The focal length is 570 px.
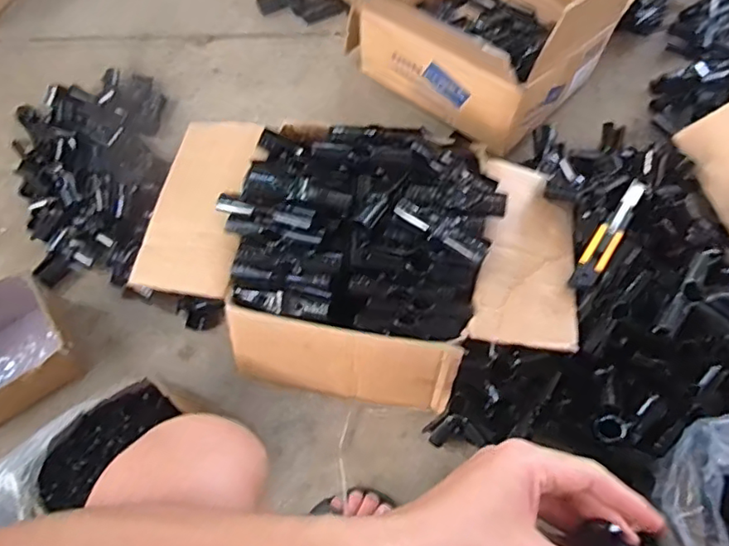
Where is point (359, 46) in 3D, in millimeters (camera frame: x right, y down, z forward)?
(-7, -406, 1011)

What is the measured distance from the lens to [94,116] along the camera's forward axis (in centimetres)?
96.4

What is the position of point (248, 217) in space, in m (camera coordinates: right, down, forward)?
(-0.145, -0.072, 0.733)

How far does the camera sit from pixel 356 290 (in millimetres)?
722

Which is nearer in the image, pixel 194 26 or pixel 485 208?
pixel 485 208

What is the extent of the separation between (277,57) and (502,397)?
28.36 inches

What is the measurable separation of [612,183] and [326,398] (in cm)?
51.0

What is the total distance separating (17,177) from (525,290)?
80.6 cm

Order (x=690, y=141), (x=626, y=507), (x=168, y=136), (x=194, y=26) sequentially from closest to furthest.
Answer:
(x=626, y=507), (x=690, y=141), (x=168, y=136), (x=194, y=26)

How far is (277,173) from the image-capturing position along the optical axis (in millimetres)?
766

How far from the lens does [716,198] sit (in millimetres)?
849

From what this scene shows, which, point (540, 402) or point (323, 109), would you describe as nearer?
point (540, 402)

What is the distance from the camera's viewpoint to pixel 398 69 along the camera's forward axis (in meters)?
0.913

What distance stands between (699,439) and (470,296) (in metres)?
0.321

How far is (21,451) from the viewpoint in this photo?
2.368ft

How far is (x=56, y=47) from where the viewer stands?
105.4cm

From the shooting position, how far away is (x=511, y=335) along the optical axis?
2.355ft

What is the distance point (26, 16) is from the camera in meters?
1.100

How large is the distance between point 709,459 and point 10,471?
81.5 cm

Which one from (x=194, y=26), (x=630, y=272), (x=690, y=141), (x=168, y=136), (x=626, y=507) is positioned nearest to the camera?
(x=626, y=507)

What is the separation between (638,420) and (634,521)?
17.10 inches

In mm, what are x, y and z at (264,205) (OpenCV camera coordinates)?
(-124, -86, 726)

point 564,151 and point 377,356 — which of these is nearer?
point 377,356
